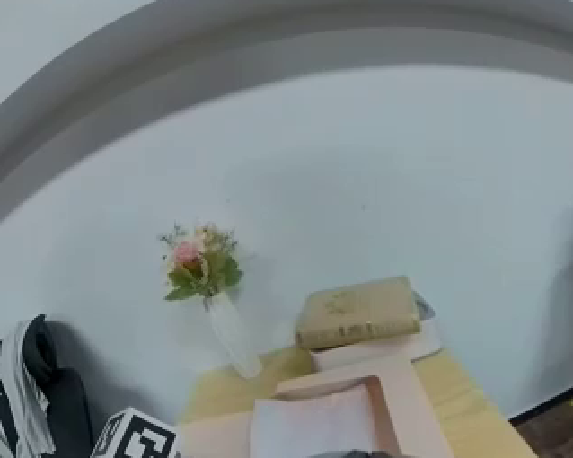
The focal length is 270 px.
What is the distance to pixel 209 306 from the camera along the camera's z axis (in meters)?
0.56

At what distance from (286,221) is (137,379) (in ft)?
2.02

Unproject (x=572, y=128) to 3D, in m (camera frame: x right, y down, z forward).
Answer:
(0.769, -0.374, 0.533)

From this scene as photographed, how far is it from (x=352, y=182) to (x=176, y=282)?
1.348ft

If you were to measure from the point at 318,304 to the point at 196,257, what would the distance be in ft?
0.81

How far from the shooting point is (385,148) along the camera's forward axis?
59.0 centimetres

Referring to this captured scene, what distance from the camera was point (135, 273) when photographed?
2.158 feet

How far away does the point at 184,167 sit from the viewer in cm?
62.4

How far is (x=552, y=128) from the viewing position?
542mm

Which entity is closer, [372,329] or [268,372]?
[372,329]

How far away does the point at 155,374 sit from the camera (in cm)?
69.0

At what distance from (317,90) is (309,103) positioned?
0.03 m

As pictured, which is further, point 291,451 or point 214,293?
point 214,293

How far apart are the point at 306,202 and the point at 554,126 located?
28.18 inches

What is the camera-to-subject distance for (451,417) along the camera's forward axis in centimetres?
28.6

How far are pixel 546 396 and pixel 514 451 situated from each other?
973 mm

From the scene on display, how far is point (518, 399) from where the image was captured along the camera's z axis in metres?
0.64

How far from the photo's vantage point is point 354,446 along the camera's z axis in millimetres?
299

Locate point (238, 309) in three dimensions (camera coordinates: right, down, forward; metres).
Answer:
(-0.122, 0.188, 0.653)

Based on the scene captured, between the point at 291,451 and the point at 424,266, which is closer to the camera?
the point at 291,451

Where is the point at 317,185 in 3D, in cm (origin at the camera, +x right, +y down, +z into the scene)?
(6.4, -9.4, 61.0)
